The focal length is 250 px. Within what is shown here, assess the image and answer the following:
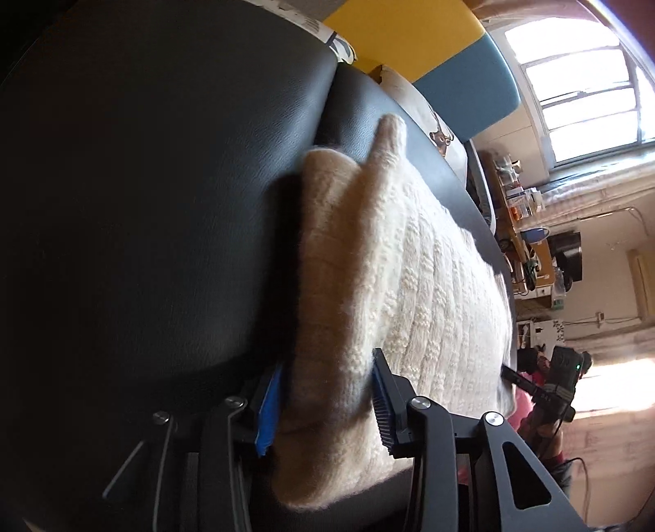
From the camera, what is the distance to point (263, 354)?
11.0 cm

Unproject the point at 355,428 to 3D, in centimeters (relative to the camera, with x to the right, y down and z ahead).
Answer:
(1.2, 6.2, 9.7)

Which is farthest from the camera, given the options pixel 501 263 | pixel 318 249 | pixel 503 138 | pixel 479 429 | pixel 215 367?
pixel 503 138

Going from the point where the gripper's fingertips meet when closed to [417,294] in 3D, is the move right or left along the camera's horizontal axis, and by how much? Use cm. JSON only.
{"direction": "right", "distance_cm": 5.3}

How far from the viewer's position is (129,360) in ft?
0.228

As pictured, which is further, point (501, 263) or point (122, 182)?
point (501, 263)

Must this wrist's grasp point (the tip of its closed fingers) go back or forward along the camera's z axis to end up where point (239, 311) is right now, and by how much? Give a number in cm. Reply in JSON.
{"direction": "back", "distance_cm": 2.5}

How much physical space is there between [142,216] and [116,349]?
2.12 inches

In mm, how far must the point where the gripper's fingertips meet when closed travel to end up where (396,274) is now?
55

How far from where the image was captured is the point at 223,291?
0.333 ft

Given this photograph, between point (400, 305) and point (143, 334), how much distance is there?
0.122 m

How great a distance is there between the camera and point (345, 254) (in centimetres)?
12.0

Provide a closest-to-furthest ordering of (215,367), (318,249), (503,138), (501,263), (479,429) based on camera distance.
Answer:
(479,429), (215,367), (318,249), (501,263), (503,138)

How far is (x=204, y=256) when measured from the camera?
0.321 ft

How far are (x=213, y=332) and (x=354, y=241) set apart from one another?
77 millimetres

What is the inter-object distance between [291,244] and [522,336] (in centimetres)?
306.4

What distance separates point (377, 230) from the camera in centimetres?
12.4

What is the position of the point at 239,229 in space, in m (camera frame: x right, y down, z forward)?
(-0.041, -0.026, 0.111)

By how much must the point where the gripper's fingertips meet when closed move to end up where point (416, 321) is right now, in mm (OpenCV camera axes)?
(52, -15, 7)

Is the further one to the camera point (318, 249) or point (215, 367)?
point (318, 249)

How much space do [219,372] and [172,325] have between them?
1.08 inches

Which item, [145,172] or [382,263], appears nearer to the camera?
[145,172]

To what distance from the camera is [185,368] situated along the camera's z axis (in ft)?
0.276

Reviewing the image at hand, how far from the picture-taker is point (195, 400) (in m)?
0.084

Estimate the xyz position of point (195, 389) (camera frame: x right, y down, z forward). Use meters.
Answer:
(-0.053, 0.041, 0.085)

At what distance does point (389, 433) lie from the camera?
0.238ft
